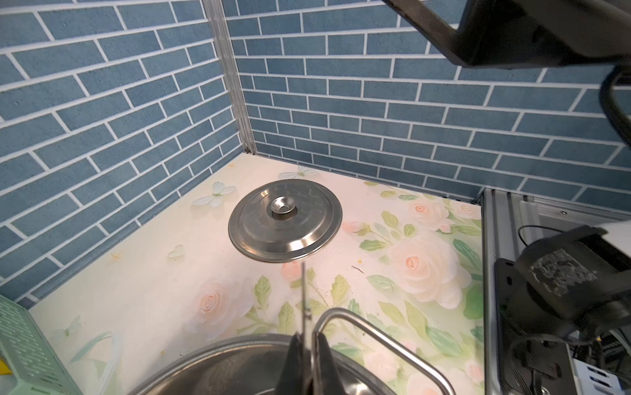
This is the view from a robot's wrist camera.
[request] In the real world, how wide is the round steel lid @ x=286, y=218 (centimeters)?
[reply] 25.6 centimeters
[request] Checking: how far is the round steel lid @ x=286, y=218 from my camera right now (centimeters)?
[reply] 48.4 centimeters
